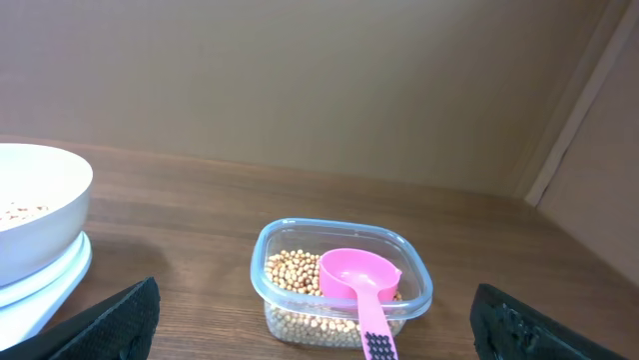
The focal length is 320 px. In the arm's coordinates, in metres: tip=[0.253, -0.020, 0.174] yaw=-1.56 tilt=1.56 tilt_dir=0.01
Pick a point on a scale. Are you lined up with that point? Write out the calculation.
Scale: pixel (34, 296)
Where the gripper would land if lowered straight down: below the image
Gap right in the image ≈ -0.208 m
Gap up in the image ≈ 0.126 m
Image right, in the arm's axes = (cos(yaw), sin(yaw)) = (cos(-1.56), sin(-1.56)) = (0.011, -1.000)
Image up, in the arm's axes = (-sin(yaw), cos(yaw)) = (1.000, 0.011)
Move = gap right * image right + gap up * image up = -0.208 * (0.011, -1.000) + 0.126 * (1.000, 0.011) = (0.124, 0.209) m
New position = tip + move = (0.253, -0.020) + (0.124, 0.209) = (0.377, 0.189) m
Distance to move = sqrt(0.124^2 + 0.209^2) = 0.243 m
Lined up (within 0.02 m)? 0.243 >= 0.02, so no
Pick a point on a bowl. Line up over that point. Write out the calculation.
Bowl: pixel (45, 173)
Where the gripper would land if lowered straight down: below the image
Gap right in the image ≈ -0.267 m
Gap up in the image ≈ 0.230 m
Image right, in the arm's axes = (cos(yaw), sin(yaw)) = (cos(-1.56), sin(-1.56)) = (0.011, -1.000)
Image up, in the arm's axes = (-sin(yaw), cos(yaw)) = (1.000, 0.011)
Move = gap right * image right + gap up * image up = -0.267 * (0.011, -1.000) + 0.230 * (1.000, 0.011) = (0.227, 0.270) m
New position = tip + move = (0.253, -0.020) + (0.227, 0.270) = (0.480, 0.250) m
Distance to move = sqrt(0.227^2 + 0.270^2) = 0.353 m
Lined up before moving (within 0.02 m)? 0.353 >= 0.02, so no
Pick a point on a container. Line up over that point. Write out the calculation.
Container: pixel (303, 314)
Where the gripper would land if lowered straight down: below the image
Gap right in the image ≈ 0.011 m
Gap up in the image ≈ 0.119 m
Image right, in the arm's axes = (cos(yaw), sin(yaw)) = (cos(-1.56), sin(-1.56)) = (0.011, -1.000)
Image up, in the arm's axes = (-sin(yaw), cos(yaw)) = (1.000, 0.011)
Move = gap right * image right + gap up * image up = 0.011 * (0.011, -1.000) + 0.119 * (1.000, 0.011) = (0.119, -0.010) m
New position = tip + move = (0.253, -0.020) + (0.119, -0.010) = (0.372, -0.030) m
Distance to move = sqrt(0.119^2 + (-0.010)^2) = 0.119 m
Lined up before moving (within 0.02 m)? 0.119 >= 0.02, so no
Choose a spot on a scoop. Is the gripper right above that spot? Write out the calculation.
Scoop: pixel (360, 276)
Where the gripper would land if lowered straight down: below the image
Gap right in the image ≈ 0.070 m
Gap up in the image ≈ 0.187 m
Image right, in the arm's axes = (cos(yaw), sin(yaw)) = (cos(-1.56), sin(-1.56)) = (0.011, -1.000)
Image up, in the arm's axes = (-sin(yaw), cos(yaw)) = (1.000, 0.011)
Move = gap right * image right + gap up * image up = 0.070 * (0.011, -1.000) + 0.187 * (1.000, 0.011) = (0.188, -0.068) m
New position = tip + move = (0.253, -0.020) + (0.188, -0.068) = (0.441, -0.088) m
Distance to move = sqrt(0.188^2 + (-0.068)^2) = 0.200 m
Lined up (within 0.02 m)? 0.200 >= 0.02, so no
